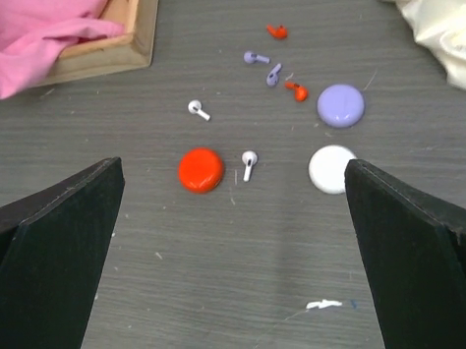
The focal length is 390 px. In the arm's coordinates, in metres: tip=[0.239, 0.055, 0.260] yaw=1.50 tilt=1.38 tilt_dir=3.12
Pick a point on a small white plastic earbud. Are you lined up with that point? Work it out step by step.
Small white plastic earbud: at (195, 106)
Going straight down, the gripper lands at: (299, 264)
Error right in the picture ≈ -0.110 m
Error up in the picture ≈ 0.181 m
Picture right, in the arm's axes = (cos(yaw), sin(yaw)) = (cos(1.50), sin(1.50)) = (0.071, 0.997)
Picture up, in the arm's axes = (-sin(yaw), cos(yaw)) = (-0.997, 0.071)
Move = error right × picture right + error up × picture up = -0.110 × (0.071, 0.997) + 0.181 × (-0.997, 0.071) = (-0.188, -0.097) m
New position = tip + move = (0.239, 0.055) + (-0.188, -0.097) = (0.051, -0.042) m
Distance to move = √((-0.188)² + (-0.097)²) = 0.212 m
Lined up (within 0.02 m)? 0.212 ≥ 0.02, so no
